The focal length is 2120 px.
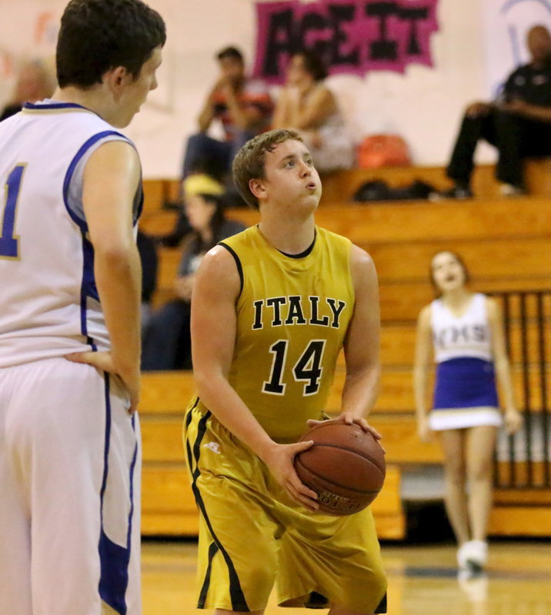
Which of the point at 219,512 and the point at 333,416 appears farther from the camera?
the point at 333,416

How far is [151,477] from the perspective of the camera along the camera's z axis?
13953mm

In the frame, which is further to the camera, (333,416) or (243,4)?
(243,4)

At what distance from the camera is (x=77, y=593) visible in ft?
13.5

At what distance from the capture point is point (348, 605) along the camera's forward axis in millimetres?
6090

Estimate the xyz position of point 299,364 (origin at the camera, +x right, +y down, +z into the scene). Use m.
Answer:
(0.07, 0.16, 6.17)

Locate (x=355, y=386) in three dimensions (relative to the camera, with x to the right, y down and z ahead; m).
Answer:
(0.24, 0.23, 6.25)

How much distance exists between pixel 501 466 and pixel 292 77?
19.1 feet

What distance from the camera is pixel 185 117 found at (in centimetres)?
2205

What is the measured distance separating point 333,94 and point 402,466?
587 cm

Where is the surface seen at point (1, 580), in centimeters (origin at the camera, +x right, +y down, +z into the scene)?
(-54, 54, 420)

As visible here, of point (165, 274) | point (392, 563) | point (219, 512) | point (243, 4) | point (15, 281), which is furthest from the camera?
point (243, 4)

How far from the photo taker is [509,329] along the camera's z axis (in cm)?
1412

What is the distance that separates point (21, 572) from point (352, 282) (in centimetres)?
235

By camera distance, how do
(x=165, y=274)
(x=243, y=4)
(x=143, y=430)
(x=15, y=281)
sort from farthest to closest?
1. (x=243, y=4)
2. (x=165, y=274)
3. (x=143, y=430)
4. (x=15, y=281)

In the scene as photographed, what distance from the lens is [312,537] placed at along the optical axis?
19.8 ft

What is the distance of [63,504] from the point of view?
13.6 ft

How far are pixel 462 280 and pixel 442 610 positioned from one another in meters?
3.74

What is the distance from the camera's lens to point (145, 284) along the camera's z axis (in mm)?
15531

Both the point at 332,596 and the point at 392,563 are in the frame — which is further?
the point at 392,563

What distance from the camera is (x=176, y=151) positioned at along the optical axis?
866 inches

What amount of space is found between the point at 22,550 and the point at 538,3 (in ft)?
53.5

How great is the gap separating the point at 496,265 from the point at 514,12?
474 centimetres
